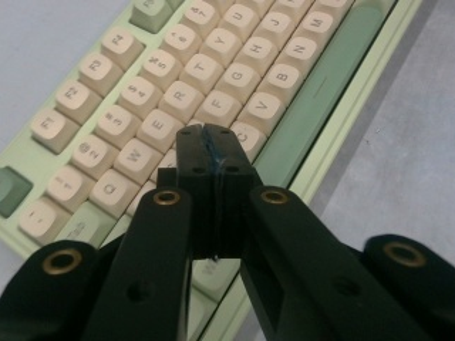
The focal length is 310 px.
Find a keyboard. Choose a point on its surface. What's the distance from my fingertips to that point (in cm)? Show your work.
Where the fingertips would meet: pixel (200, 157), depth: about 10.8 cm
Keyboard: pixel (120, 121), depth: about 14.8 cm
Forward = object depth - fingertip depth = 14.8 - 10.8 = 4.0 cm
Right of the fingertips: about -3.7 cm
Down from the fingertips: about -1.9 cm
Straight-line distance = sqrt(forward^2 + right^2 + down^2) = sqrt(4.0^2 + (-3.7)^2 + (-1.9)^2) = 5.8 cm
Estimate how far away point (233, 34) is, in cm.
16.1
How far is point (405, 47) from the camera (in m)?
0.177
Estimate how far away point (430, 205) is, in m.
0.145
